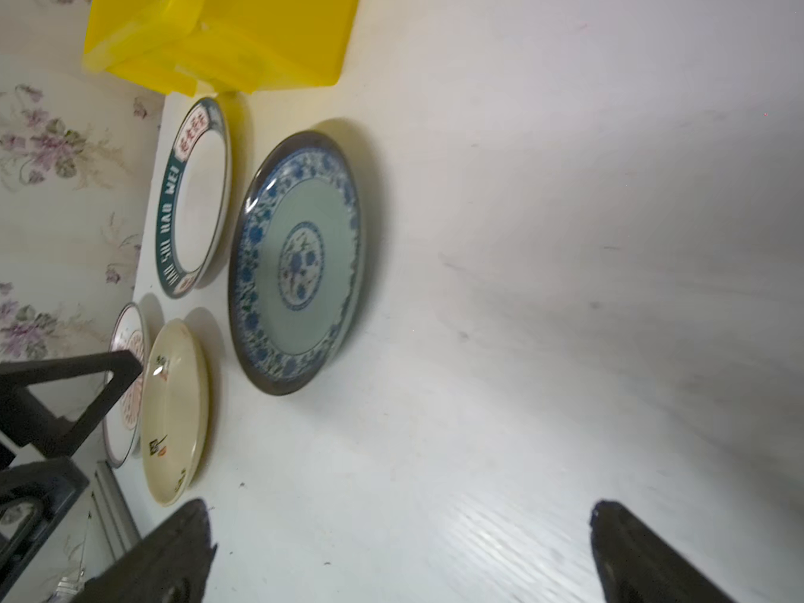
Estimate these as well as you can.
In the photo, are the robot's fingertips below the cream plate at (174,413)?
Yes.
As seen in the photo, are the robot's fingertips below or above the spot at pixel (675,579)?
Above.
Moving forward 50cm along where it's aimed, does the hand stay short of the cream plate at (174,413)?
No.
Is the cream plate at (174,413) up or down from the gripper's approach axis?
Down.
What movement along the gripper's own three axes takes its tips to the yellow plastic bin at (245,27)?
Left: 7.6cm, then up: 11.0cm, then forward: 18.2cm.
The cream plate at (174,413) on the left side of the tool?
Yes.
